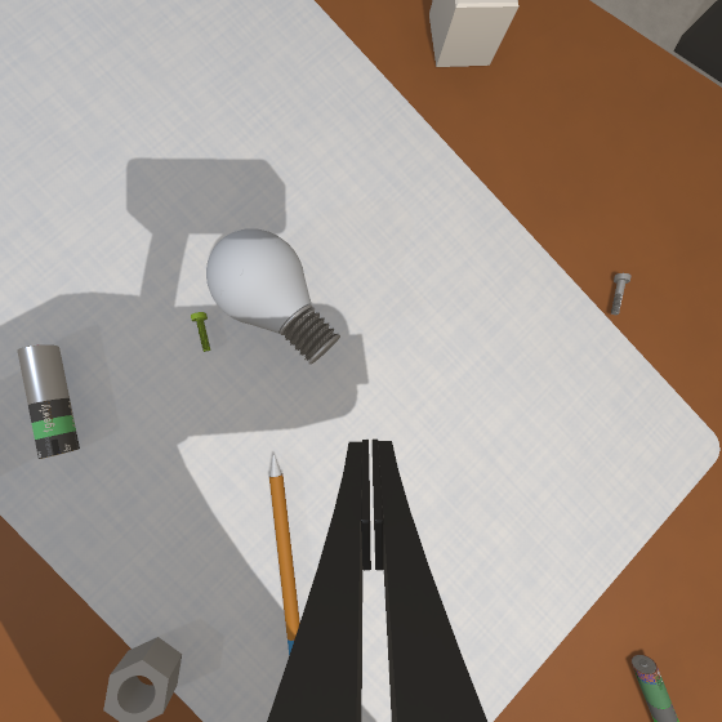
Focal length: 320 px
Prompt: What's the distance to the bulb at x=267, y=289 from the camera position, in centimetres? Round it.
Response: around 17 cm

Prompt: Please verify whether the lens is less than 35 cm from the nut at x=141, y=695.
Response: yep

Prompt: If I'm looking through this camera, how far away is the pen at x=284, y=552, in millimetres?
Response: around 202 mm

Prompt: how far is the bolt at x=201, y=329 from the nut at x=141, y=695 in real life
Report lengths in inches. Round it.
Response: around 9 in

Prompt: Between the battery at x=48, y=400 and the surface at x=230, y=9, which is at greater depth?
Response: the surface at x=230, y=9

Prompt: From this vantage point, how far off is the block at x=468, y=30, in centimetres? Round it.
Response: around 21 cm

